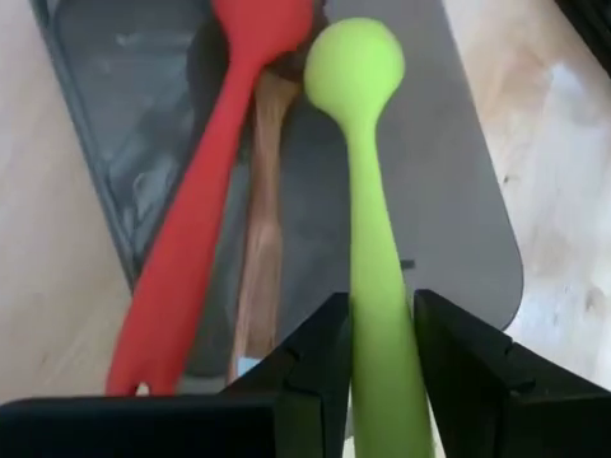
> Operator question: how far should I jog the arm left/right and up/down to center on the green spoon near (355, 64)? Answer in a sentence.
To point right at the green spoon near (355, 64), I need to shift 0.5 centimeters to the left and 6.2 centimeters up.
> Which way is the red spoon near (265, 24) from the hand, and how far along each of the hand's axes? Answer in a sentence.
Getting the fingertips onto the red spoon near (265, 24) requires moving 3.7 centimeters to the left, 7.6 centimeters up and 6.7 centimeters forward.
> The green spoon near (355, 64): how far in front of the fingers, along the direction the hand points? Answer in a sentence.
In the pointing direction, the distance still to close between the jaws and the green spoon near (355, 64) is 5.0 centimeters.
